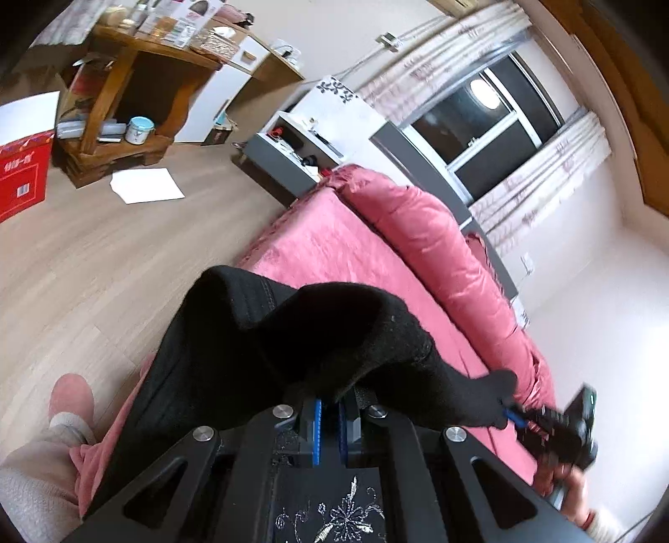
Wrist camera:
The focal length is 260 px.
- foreground pick, the surface at 417,202 vs the surface at 118,330: the surface at 118,330
- the surface at 361,125 z distance from camera: 1521 mm
- the surface at 144,188 distance to camera: 796 mm
